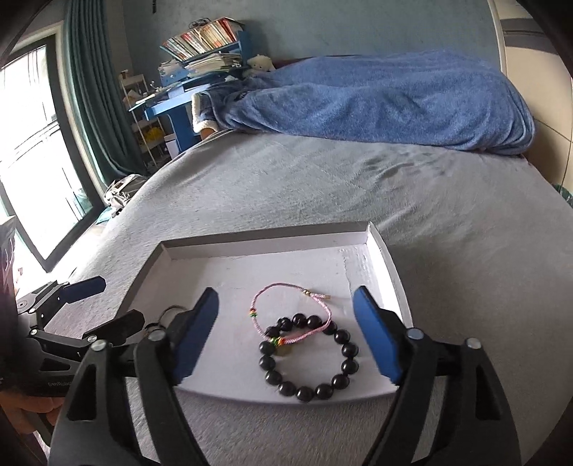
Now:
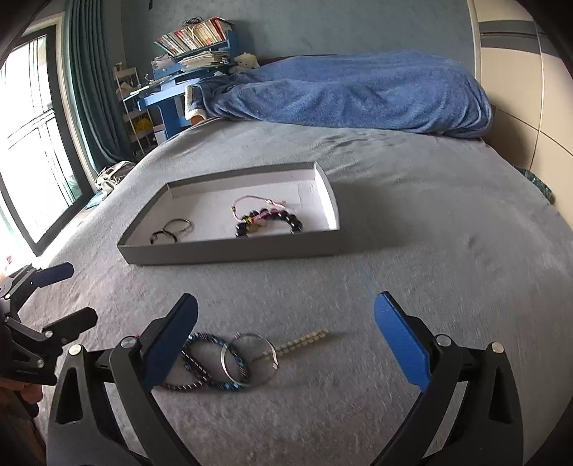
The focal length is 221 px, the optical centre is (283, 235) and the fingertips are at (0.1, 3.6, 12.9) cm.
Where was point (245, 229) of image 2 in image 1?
[272, 358]
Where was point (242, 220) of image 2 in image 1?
[267, 336]
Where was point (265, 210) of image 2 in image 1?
[301, 317]
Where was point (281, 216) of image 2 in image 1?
[325, 330]
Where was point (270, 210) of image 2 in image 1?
[309, 319]
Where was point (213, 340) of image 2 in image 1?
out of view
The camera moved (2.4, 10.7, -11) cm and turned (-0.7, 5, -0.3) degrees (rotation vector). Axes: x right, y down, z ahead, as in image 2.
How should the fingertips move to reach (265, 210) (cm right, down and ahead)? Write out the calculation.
In image 1: (301, 317)
Lens distortion: small
With the camera's turn undone = (301, 317) rotated by (0.7, -5, 0.3) degrees = (281, 314)
Shift in y = 314 − 210 = 104 px
Pixels from centre = 314 − 235 = 79 px
Depth = (focal length × move down − pixels from centre × move ahead) ÷ shift = (221 × 10.7 − 79 × (-11)) ÷ 104 = (2364.7 − (-869)) ÷ 104 = 3233.7 ÷ 104 = 31.1 cm
Right of the camera = (x − centre x) × depth ÷ focal length = (265 − 283) × 31.1 ÷ 221 = -2.5 cm
Down from the camera = (y − centre y) × depth ÷ focal length = (210 − 235) × 31.1 ÷ 221 = -3.5 cm
Offset = (right, down, depth) − fingertips = (-2.5, -3.5, 31.1) − (0.1, 3.6, 12.9) = (-2.6, -7.1, 18.2) cm
Is that point where the fingertips would close? no
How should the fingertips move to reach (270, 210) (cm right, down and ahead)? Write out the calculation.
In image 1: (309, 319)
Lens distortion: small
With the camera's turn undone = (309, 319) rotated by (0.7, -5, 0.3) degrees = (289, 315)
Shift in y = 315 − 210 = 105 px
Pixels from centre = 315 − 235 = 80 px
Depth = (focal length × move down − pixels from centre × move ahead) ÷ shift = (221 × 10.7 − 80 × (-11)) ÷ 105 = (2364.7 − (-880)) ÷ 105 = 3244.7 ÷ 105 = 30.9 cm
Right of the camera = (x − centre x) × depth ÷ focal length = (270 − 283) × 30.9 ÷ 221 = -1.8 cm
Down from the camera = (y − centre y) × depth ÷ focal length = (210 − 235) × 30.9 ÷ 221 = -3.5 cm
Offset = (right, down, depth) − fingertips = (-1.8, -3.5, 30.9) − (0.1, 3.6, 12.9) = (-1.9, -7.1, 18.0) cm
Is that point where the fingertips would close? no
